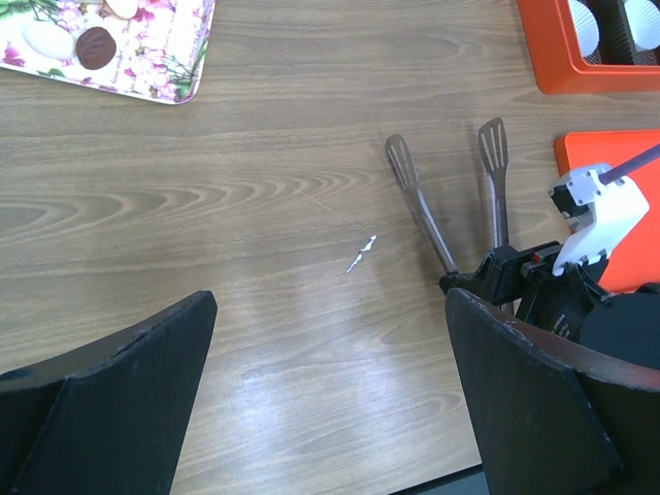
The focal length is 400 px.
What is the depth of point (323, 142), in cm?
39.7
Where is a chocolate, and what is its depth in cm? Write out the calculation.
Location: (96, 46)
Opposite edges: (83, 32), (106, 64)
Apparent size = sqrt((106 - 83)^2 + (64 - 32)^2) = 39 px
Actual size ≈ 3.2 cm
Depth = focal length * actual size / apparent size = 400 * 3.2 / 39 = 32.8 cm
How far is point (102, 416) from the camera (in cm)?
7.9
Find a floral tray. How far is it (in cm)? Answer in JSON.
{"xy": [165, 64], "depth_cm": 36.0}
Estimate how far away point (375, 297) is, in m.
0.391
